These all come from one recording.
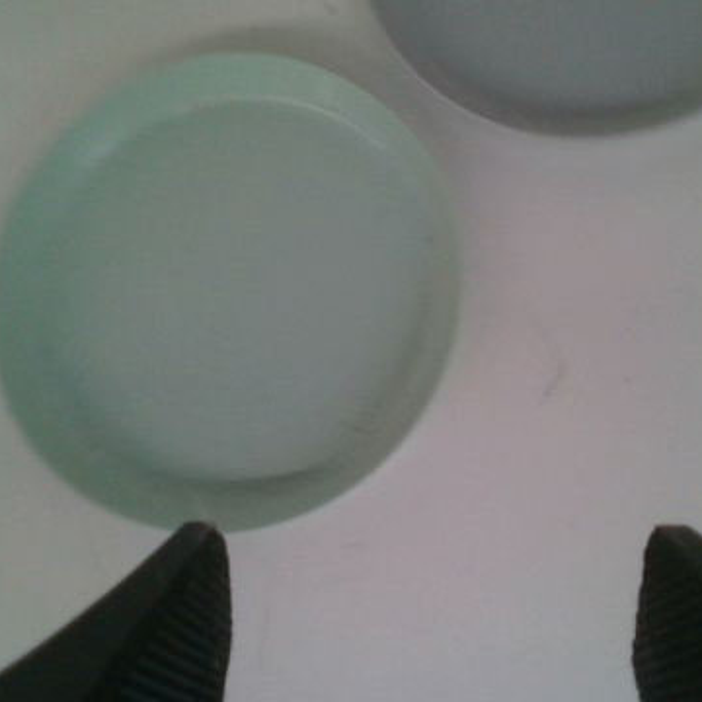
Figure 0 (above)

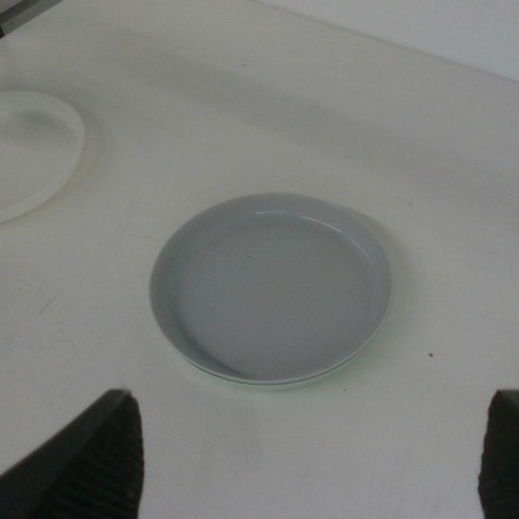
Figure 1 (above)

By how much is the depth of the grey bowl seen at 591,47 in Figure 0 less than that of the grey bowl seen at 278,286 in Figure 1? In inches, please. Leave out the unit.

6.6

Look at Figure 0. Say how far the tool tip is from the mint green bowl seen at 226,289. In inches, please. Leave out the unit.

9.9

